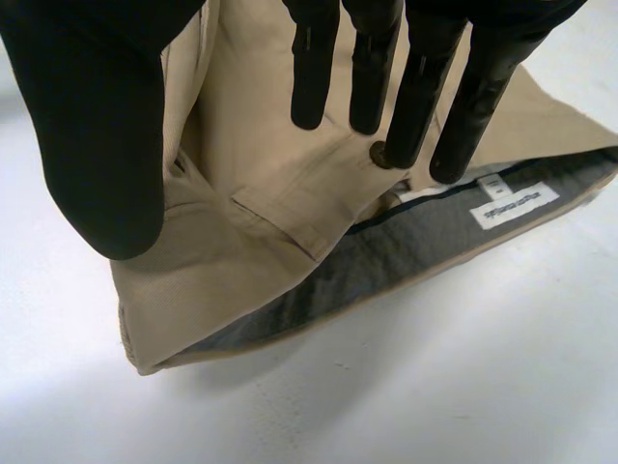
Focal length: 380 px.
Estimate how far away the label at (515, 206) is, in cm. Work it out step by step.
Actual size: about 1.7 cm
Endpoints: (510, 194), (519, 216)
Size in the image = sqrt((519 - 510)^2 + (216 - 194)^2) = 24 px
Distance from the camera = focal length * actual size / size in the image = 380 * 1.7 / 24 = 26.9 cm
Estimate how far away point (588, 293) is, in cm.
23.3
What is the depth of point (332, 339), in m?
0.193
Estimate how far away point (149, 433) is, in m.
0.159
